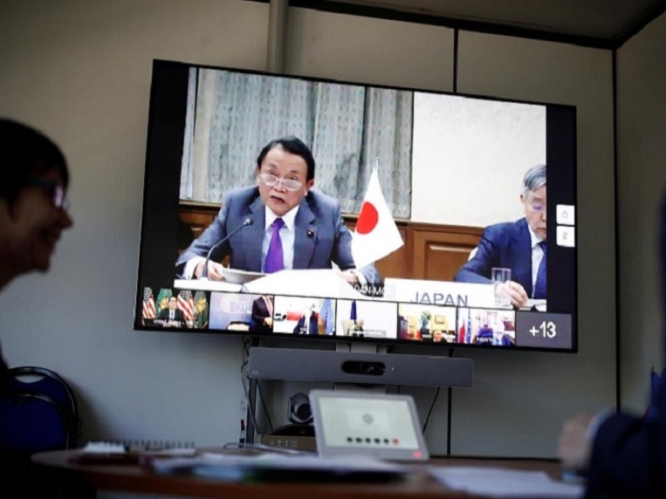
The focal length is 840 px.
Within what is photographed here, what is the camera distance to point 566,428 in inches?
37.4

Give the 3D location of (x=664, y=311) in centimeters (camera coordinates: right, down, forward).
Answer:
(33, 6, 84)

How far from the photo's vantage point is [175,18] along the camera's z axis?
383 cm

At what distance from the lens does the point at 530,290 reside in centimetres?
357

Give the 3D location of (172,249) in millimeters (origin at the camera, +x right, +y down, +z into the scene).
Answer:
(-636, 2, 3341)

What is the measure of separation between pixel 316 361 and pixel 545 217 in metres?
1.21

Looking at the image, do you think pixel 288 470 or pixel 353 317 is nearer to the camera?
pixel 288 470

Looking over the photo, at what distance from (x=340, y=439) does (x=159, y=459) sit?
369mm

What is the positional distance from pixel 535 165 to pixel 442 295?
2.41 feet

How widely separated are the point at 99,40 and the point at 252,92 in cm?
78

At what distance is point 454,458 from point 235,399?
6.36ft

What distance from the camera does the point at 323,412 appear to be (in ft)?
5.03

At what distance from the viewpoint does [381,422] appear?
1588 mm

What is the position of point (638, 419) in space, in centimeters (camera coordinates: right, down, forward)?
(31, 17, 85)

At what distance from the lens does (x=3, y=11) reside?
3695 mm

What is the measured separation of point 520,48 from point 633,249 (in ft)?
3.69

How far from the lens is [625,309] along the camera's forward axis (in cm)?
397

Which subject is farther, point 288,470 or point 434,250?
point 434,250

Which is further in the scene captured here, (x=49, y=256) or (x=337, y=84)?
(x=337, y=84)

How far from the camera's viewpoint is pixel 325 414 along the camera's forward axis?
153 cm

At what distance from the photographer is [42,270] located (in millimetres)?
1302
